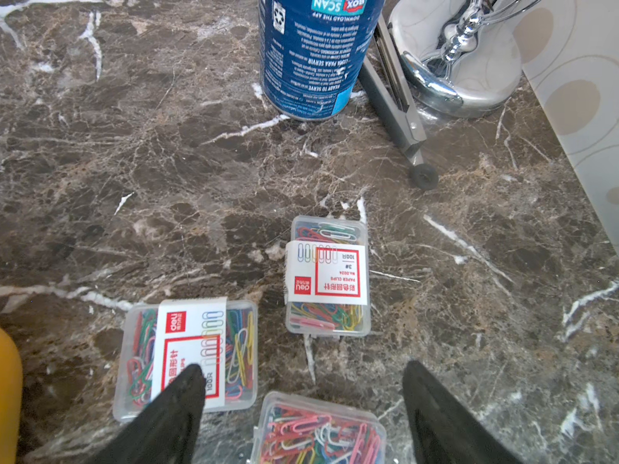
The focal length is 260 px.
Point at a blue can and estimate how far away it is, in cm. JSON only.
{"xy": [313, 34], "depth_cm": 15.8}
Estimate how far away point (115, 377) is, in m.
0.15
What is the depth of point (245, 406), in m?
0.14
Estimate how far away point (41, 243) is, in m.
0.16
